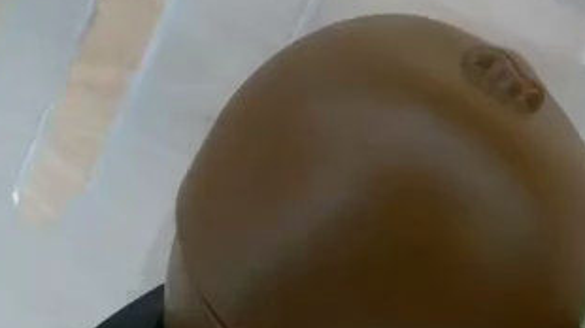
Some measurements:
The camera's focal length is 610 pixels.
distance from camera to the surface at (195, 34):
6 in
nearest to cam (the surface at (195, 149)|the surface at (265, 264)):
the surface at (265, 264)
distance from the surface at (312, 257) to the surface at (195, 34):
4 in
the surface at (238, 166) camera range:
3 in
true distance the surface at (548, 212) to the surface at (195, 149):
4 in
